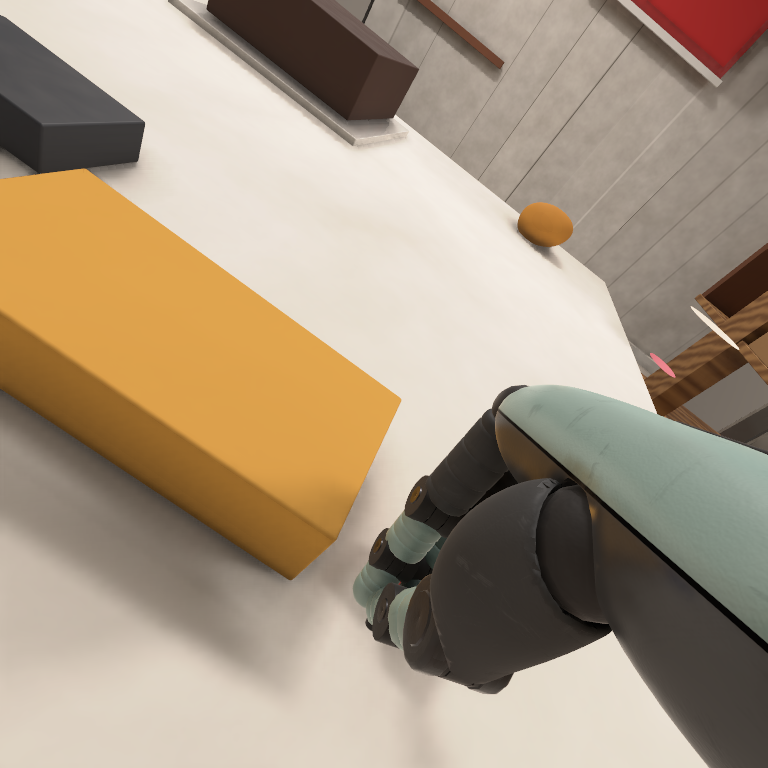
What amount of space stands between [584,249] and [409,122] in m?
1.859

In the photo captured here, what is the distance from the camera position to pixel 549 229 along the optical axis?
978 millimetres

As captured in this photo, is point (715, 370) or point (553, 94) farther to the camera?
point (553, 94)

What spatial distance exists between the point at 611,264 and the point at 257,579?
13.874ft

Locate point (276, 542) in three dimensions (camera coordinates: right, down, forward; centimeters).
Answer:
(-4.8, 7.1, 19.2)

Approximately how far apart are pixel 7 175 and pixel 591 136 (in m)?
3.967

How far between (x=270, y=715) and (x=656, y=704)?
0.264 meters

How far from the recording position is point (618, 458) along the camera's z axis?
2.69 inches

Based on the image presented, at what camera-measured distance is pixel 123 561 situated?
0.175 meters

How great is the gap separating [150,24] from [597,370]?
2.686 feet

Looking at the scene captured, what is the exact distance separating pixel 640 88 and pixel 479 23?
126.5 cm

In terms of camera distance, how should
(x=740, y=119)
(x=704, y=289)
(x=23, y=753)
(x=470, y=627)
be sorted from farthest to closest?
(x=704, y=289) → (x=740, y=119) → (x=23, y=753) → (x=470, y=627)

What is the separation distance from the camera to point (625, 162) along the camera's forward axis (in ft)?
10.893

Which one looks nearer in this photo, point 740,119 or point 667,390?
point 667,390

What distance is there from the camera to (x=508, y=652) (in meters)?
0.078

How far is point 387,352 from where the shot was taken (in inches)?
14.96

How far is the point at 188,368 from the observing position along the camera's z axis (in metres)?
0.194

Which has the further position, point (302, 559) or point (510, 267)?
point (510, 267)

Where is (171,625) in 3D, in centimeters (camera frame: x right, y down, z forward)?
(-8.5, 9.6, 17.0)

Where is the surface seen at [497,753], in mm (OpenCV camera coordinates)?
(55, 178, 206)

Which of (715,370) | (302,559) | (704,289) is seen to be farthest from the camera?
(704,289)

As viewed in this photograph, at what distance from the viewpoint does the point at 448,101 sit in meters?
3.450

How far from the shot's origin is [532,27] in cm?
307.1
